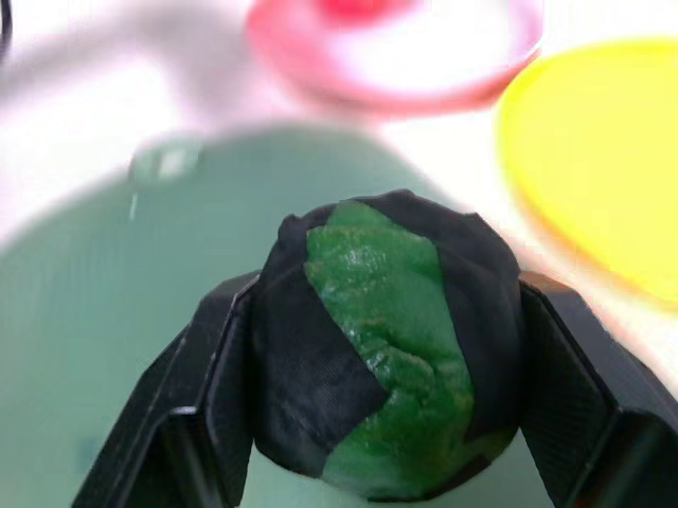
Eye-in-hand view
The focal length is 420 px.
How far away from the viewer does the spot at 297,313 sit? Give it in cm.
6.7
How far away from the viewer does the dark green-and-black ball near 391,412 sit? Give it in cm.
5.8
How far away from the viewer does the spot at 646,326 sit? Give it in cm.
15.7
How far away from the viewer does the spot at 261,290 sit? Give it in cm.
7.7
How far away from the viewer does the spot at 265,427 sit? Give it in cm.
7.1
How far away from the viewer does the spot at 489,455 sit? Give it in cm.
7.0
